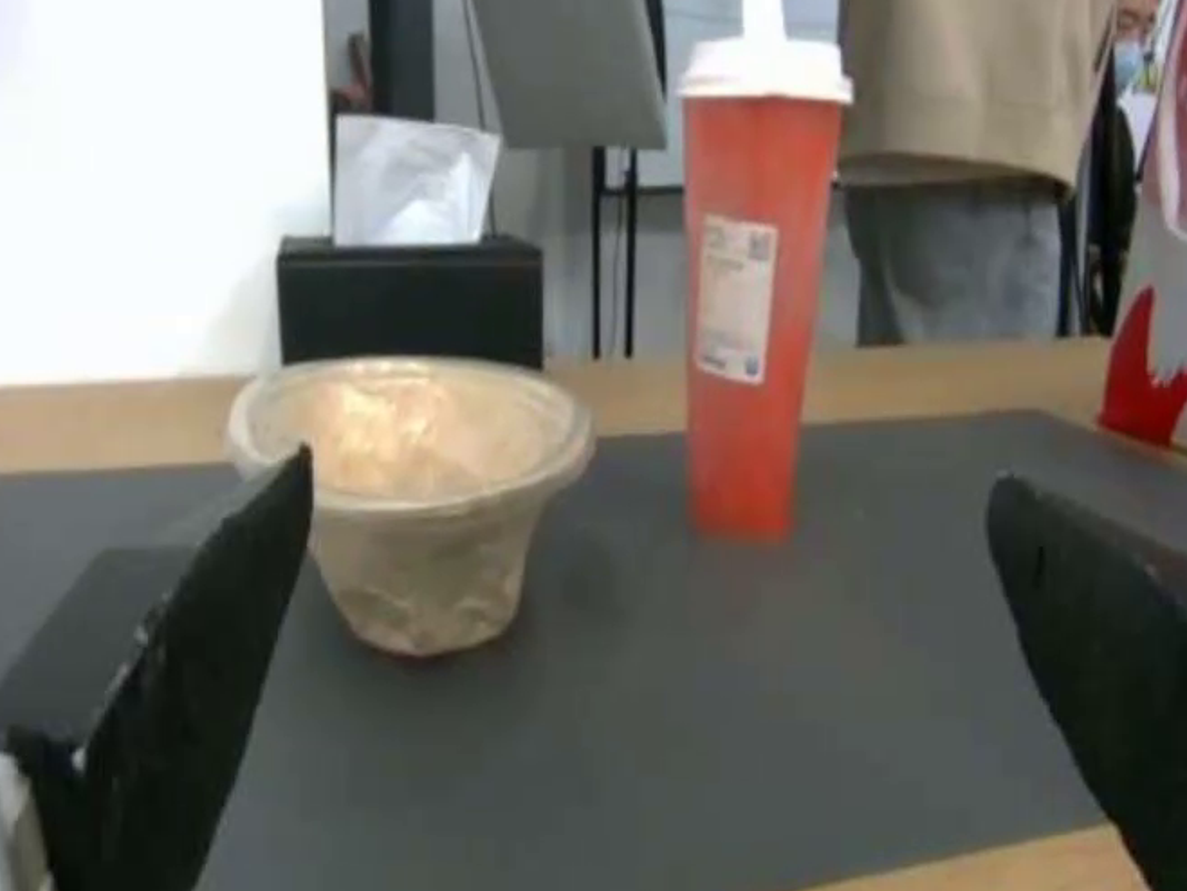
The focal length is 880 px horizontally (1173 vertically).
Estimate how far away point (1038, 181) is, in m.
1.177
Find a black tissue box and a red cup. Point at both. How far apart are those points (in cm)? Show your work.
Black tissue box: at (446, 302), depth ≈ 66.1 cm
Red cup: at (763, 94), depth ≈ 39.6 cm
Difference across the image ≈ 18.6 cm
Depth difference = 66.1 - 39.6 = 26.5 cm
Distance = √(difference across the image² + depth difference²) = √(18.6² + 26.5²) = 32.4 cm
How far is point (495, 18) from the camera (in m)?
1.944
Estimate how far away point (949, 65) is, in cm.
111.9
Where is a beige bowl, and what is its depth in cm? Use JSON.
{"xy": [446, 455], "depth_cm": 44.8}
